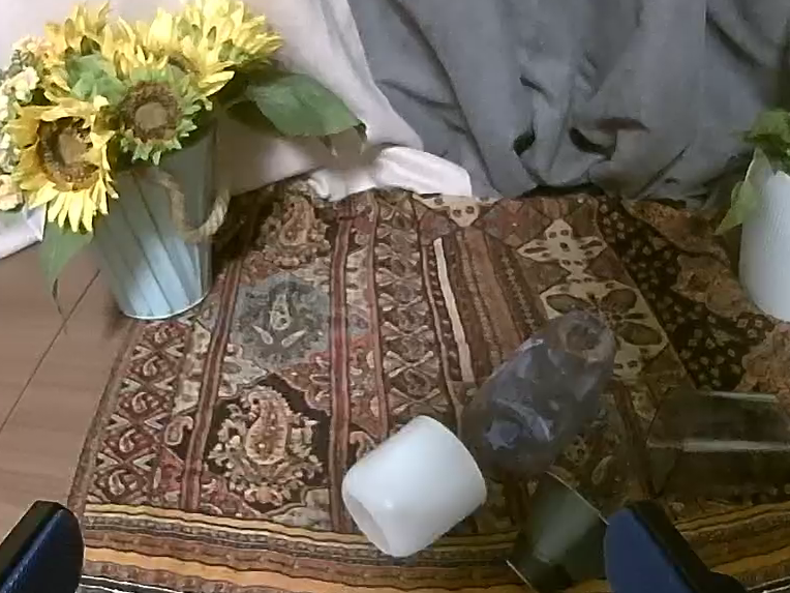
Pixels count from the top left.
If a portrait-mode effect kept the foreground crisp and blurred the background, which of the white cup at column 411, row 488 or the sunflower vase at column 157, row 273 would end up blurrier?
the sunflower vase
From the camera's view, is the claim 'the sunflower vase at column 157, row 273 is not right of the white cup at column 411, row 488' mistaken?
no
When the sunflower vase at column 157, row 273 and the white cup at column 411, row 488 are slid together sideways, which edge of the sunflower vase at column 157, row 273 makes contact, right or left?
right
